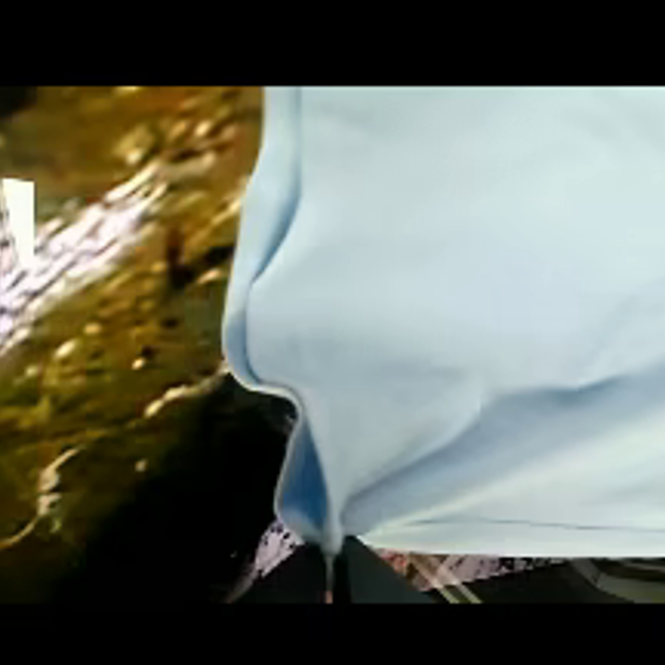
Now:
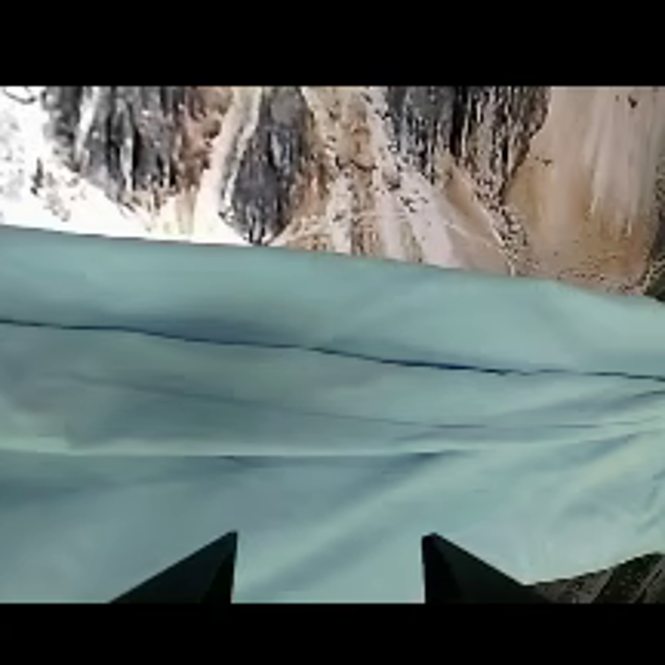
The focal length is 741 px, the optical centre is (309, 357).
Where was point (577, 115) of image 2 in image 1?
out of view
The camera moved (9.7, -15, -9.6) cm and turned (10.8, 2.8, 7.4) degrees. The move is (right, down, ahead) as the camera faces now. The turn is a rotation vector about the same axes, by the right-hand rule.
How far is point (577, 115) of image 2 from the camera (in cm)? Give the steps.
Same point in image 1: out of view, so can't triangulate
Estimated depth: about 33.5 cm
